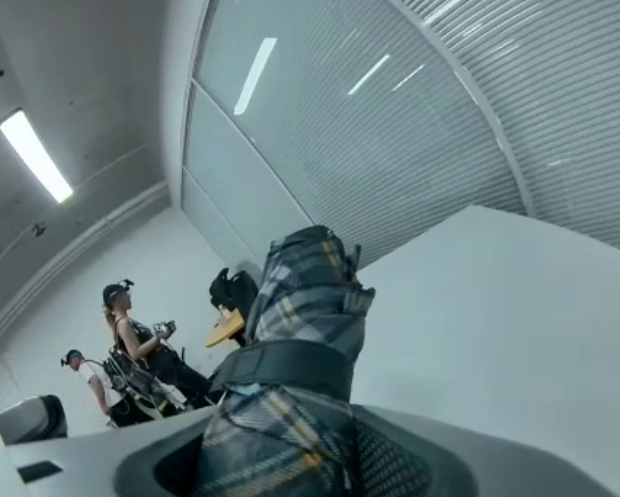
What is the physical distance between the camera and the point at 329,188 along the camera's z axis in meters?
1.175

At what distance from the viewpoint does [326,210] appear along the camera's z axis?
1.272 meters

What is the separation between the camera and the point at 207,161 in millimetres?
1764

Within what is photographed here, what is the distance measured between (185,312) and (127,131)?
2.420 meters

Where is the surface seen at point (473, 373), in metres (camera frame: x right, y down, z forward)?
(0.218, 0.153, 0.221)

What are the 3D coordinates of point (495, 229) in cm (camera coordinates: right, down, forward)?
(47.4, -6.6, 48.1)

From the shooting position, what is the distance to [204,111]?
142.6 cm

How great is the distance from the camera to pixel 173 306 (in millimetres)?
2490

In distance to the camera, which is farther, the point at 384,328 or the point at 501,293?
the point at 384,328

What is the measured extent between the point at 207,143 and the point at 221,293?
4.105 ft

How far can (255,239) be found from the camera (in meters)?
1.995

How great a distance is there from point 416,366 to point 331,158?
0.989 meters

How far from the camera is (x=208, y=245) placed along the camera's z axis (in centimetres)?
288.4

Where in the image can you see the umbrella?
[285, 395]

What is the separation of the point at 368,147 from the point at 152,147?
265.7 cm

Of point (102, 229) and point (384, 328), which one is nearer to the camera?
point (384, 328)

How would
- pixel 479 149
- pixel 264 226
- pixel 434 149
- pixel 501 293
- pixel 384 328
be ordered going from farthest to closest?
pixel 264 226 > pixel 434 149 > pixel 479 149 > pixel 384 328 > pixel 501 293

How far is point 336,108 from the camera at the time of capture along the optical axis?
0.899 m
